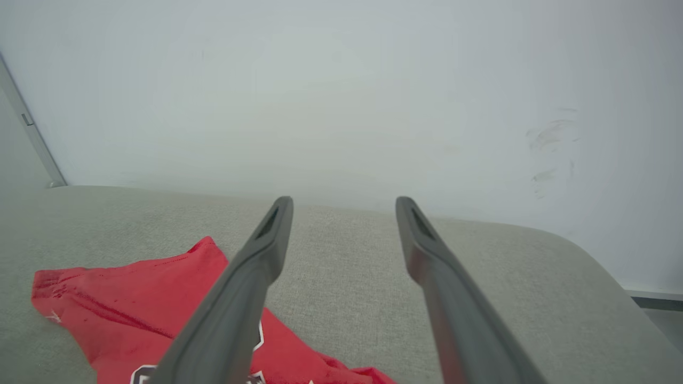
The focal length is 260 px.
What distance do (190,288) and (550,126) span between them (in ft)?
2.21

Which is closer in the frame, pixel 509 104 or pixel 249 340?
pixel 249 340

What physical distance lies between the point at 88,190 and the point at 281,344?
604mm

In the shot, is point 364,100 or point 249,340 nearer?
point 249,340

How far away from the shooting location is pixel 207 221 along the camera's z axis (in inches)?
16.46

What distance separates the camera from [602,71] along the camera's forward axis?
45.3cm

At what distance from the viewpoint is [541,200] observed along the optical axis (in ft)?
1.90

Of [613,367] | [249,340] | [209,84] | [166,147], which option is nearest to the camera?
[249,340]

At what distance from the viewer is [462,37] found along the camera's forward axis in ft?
1.54

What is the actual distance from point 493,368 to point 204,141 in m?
0.73

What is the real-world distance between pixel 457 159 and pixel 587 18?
0.33m

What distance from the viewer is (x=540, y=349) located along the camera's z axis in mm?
241

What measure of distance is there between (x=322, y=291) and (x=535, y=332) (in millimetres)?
227

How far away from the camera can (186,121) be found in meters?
0.64

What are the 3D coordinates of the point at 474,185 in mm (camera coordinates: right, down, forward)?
(306, -9, 591)

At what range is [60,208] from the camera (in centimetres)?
46.0

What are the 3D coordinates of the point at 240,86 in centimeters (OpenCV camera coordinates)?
(-22.3, -23.1, 57.8)

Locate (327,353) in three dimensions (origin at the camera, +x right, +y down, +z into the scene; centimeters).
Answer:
(-1.1, 15.0, 23.3)

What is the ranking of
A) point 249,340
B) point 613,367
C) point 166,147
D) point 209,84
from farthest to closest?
point 166,147, point 209,84, point 613,367, point 249,340

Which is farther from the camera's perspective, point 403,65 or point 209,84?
point 209,84

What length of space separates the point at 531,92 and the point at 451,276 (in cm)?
57.9

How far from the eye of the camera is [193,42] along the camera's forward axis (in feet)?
1.81

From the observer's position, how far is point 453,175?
589 mm
